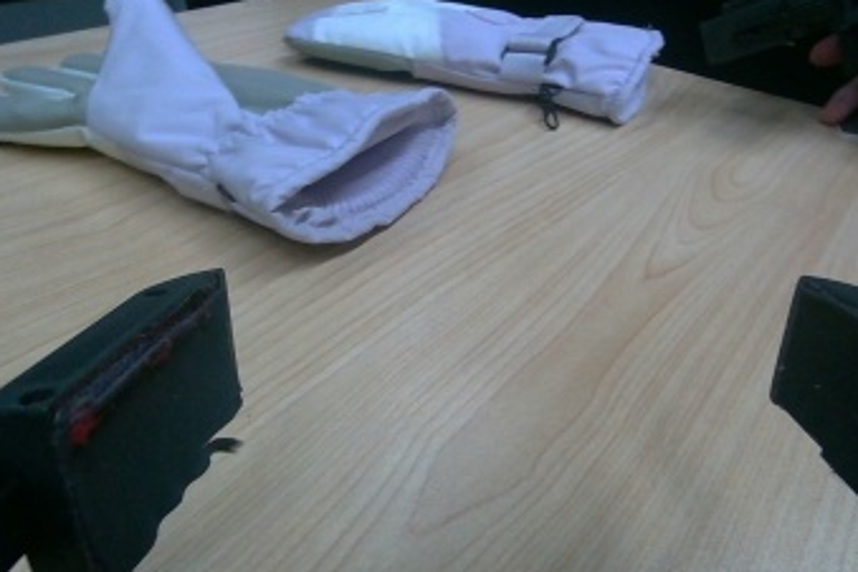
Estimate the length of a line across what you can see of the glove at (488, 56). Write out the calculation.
True size ~ 23.2 cm
Edge pixels: (296, 21), (645, 86)
Apparent size = sqrt((645 - 296)**2 + (86 - 21)**2) = 355 px
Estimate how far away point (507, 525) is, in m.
0.13
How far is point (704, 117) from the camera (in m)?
0.33
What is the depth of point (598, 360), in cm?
17.3
